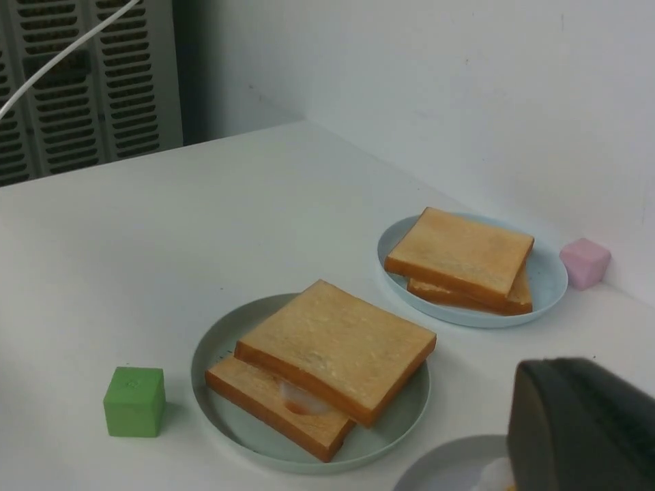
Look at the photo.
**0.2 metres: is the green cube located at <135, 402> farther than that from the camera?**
yes

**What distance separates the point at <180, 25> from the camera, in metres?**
1.238 metres

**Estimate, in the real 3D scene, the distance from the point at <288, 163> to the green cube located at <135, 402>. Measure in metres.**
0.483 metres

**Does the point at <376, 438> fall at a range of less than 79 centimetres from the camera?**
yes

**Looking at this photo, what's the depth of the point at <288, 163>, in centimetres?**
84.6 centimetres

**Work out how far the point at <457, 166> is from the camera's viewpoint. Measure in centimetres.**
75.0 centimetres

